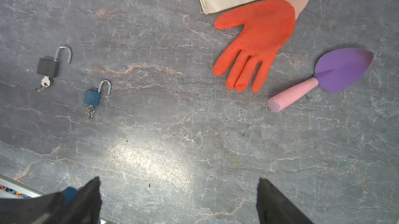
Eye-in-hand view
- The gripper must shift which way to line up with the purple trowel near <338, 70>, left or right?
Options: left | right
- right
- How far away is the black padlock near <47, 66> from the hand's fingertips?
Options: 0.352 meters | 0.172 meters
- 0.352 meters
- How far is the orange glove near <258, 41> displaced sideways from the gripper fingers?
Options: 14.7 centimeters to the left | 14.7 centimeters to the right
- 14.7 centimeters to the right
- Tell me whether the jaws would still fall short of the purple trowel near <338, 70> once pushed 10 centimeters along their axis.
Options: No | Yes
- Yes
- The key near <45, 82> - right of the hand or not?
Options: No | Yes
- No
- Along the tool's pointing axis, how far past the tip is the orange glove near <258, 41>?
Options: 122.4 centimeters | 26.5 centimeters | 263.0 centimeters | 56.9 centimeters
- 26.5 centimeters
